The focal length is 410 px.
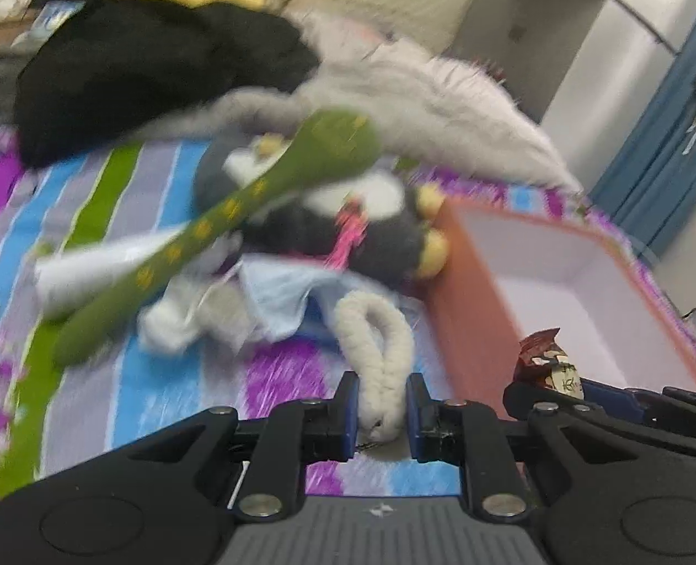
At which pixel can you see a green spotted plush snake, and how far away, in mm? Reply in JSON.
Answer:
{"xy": [252, 200], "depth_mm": 413}

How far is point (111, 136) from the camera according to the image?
0.532 metres

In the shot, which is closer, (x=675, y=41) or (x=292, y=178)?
(x=292, y=178)

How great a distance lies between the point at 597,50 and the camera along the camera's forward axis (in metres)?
1.515

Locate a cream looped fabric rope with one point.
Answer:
(379,349)

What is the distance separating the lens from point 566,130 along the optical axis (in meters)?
1.878

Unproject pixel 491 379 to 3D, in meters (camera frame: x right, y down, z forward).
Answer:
(0.135, 0.092, 0.367)

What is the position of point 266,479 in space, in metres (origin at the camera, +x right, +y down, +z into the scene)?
(-0.015, 0.036, 0.068)

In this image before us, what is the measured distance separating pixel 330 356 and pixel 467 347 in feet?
0.467

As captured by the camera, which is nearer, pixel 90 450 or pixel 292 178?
pixel 90 450

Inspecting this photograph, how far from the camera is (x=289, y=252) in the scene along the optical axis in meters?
0.463

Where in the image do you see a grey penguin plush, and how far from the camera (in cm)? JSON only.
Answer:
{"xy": [340, 216], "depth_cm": 43.0}

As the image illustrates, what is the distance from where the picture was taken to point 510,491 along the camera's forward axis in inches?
2.40

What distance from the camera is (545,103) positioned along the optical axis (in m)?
1.771

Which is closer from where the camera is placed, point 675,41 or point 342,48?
point 342,48

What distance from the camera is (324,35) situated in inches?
38.10

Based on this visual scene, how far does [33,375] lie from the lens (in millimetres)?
289

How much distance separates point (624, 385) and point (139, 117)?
833 mm

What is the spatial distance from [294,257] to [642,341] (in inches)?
19.52

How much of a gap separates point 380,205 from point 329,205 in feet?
0.191
